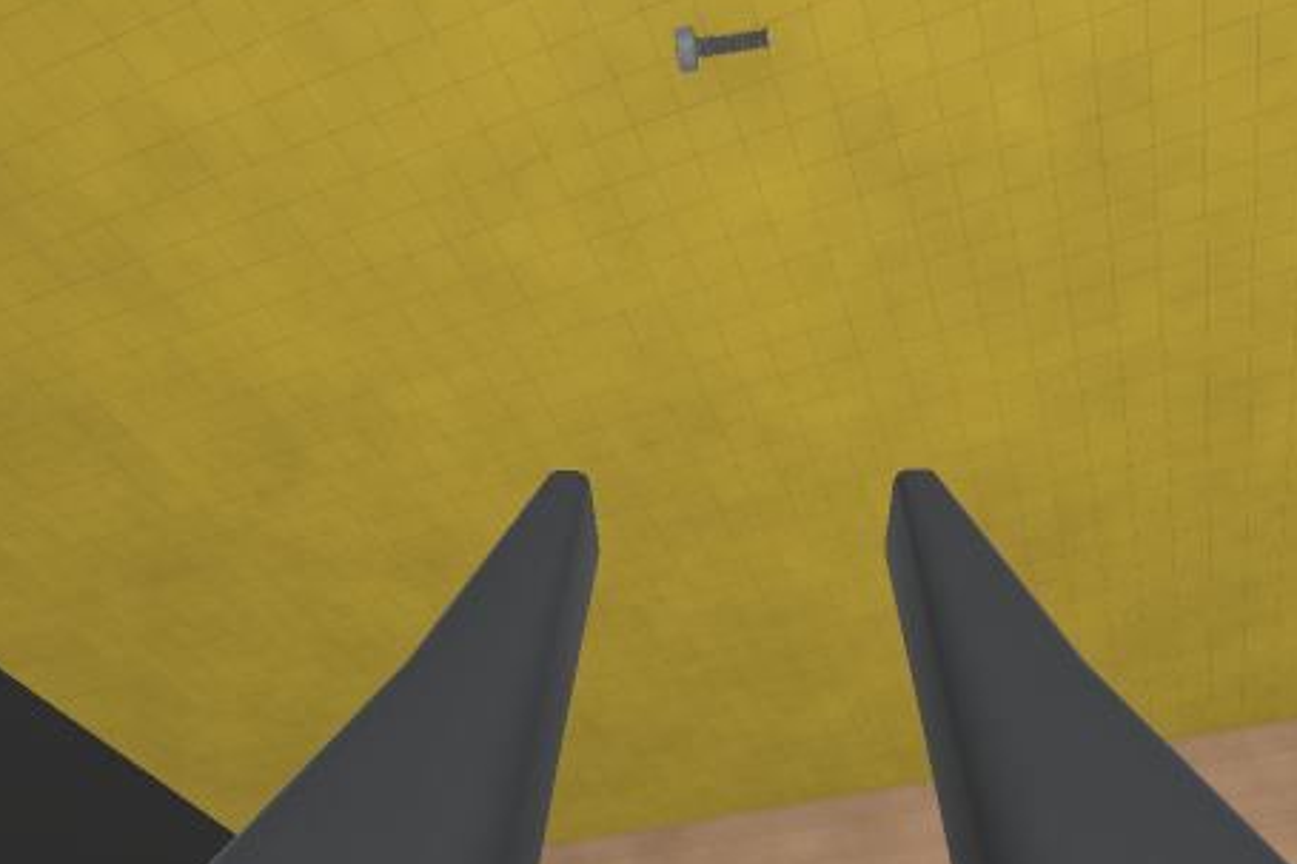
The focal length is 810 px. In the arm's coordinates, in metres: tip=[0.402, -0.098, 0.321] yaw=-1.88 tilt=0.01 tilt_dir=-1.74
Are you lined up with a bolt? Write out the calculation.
Bolt: at (714, 47)
Spot straight below the gripper: (730, 40)
Error right in the image: about -0.007 m
Error up in the image: about -0.002 m
Image right, in the arm's axes = (cos(yaw), sin(yaw)) = (cos(-1.88), sin(-1.88)) = (-0.304, -0.953)
Image up, in the arm's axes = (-sin(yaw), cos(yaw)) = (0.953, -0.304)
Move = error right * image right + error up * image up = -0.007 * (-0.304, -0.953) + (-0.002) * (0.953, -0.304) = (0.000, 0.007) m
Goal = tip + move = (0.402, -0.098) + (0.000, 0.007) = (0.402, -0.091) m
Distance to move = sqrt(0.000^2 + 0.007^2) = 0.007 m
Lined up (within 0.02 m)? 0.007 < 0.02, so yes
